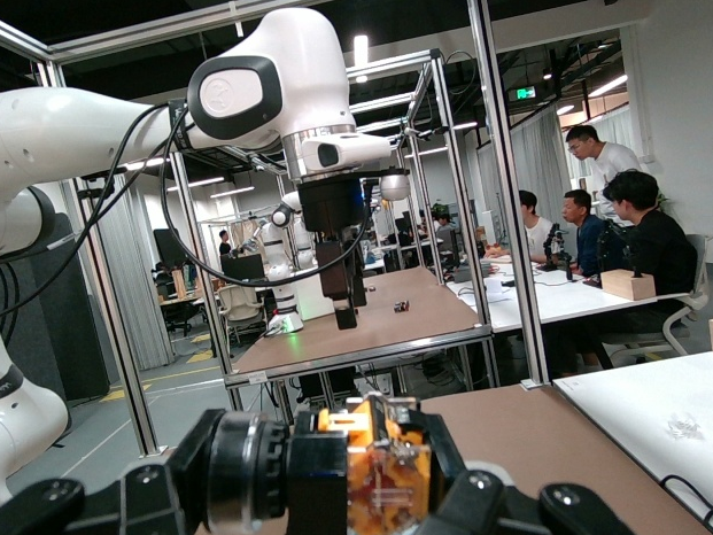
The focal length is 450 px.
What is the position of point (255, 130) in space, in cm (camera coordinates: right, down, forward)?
(-11.1, -15.1, 48.7)

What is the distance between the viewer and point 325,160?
1.517 ft

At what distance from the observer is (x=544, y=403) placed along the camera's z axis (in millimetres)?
1138

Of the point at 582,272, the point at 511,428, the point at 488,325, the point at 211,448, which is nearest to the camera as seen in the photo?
the point at 211,448

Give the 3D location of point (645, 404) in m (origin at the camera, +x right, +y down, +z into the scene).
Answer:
(0.684, 0.325, 1.040)

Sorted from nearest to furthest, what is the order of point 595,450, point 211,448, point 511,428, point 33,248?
point 211,448 → point 33,248 → point 595,450 → point 511,428

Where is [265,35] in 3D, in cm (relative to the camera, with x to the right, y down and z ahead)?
(-9.8, -25.0, 47.7)

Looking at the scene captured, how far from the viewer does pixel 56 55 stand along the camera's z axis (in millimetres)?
1181

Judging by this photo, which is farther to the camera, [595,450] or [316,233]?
[595,450]

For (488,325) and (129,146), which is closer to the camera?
(129,146)

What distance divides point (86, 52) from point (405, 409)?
1.44 m

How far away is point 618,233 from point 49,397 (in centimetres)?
226.1

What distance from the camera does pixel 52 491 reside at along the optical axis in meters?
0.10

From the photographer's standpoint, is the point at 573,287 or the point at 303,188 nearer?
the point at 303,188

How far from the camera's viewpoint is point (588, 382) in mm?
1211

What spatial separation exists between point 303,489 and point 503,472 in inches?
34.59

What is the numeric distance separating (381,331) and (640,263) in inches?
48.37

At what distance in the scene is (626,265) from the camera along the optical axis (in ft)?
6.88

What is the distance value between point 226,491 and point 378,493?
0.04 metres

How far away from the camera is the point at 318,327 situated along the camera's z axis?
251.8 centimetres

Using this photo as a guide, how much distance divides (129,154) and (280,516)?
1.892ft

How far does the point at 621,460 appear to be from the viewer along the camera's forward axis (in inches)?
33.52

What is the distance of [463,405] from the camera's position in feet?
4.00
